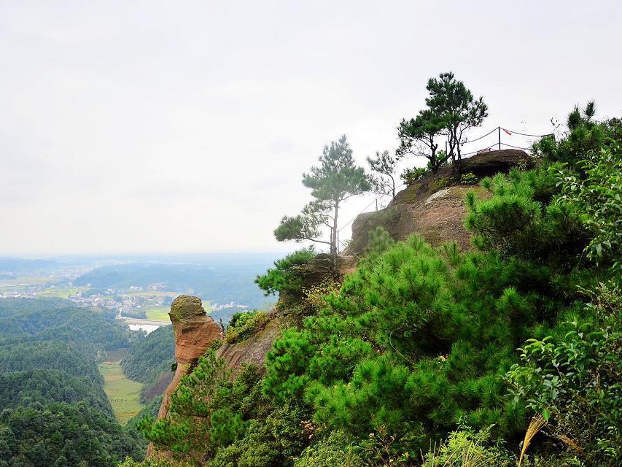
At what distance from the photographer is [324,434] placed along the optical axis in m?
4.84

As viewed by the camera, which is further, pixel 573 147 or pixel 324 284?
pixel 324 284

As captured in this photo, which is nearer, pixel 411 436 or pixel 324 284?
pixel 411 436

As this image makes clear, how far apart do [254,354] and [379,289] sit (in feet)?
20.4

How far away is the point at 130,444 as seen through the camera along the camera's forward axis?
127ft

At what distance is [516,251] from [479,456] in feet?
7.52

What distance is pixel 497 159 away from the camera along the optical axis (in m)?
13.4

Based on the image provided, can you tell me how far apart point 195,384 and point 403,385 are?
549cm

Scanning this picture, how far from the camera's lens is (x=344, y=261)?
12140 mm

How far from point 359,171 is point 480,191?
533 centimetres

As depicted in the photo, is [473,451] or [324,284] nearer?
[473,451]

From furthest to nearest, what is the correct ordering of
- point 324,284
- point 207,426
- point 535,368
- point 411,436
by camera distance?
point 324,284 → point 207,426 → point 411,436 → point 535,368

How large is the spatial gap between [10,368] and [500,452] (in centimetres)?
10204

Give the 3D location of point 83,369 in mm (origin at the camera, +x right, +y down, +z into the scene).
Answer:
(-50902, 30467, 77863)

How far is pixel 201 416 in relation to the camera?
7221mm

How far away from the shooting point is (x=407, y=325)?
3.90 meters

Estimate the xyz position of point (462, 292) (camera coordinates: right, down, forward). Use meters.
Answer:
(1.70, 0.66, 3.95)

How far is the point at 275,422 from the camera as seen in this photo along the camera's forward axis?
5.72 m

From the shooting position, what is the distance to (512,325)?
3.64 metres

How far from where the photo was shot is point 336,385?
14.6ft

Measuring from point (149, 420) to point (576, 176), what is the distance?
8393 millimetres

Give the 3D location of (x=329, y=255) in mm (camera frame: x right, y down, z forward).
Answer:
(619, 730, 11446)

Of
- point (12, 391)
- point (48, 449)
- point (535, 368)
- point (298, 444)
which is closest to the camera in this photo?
point (535, 368)
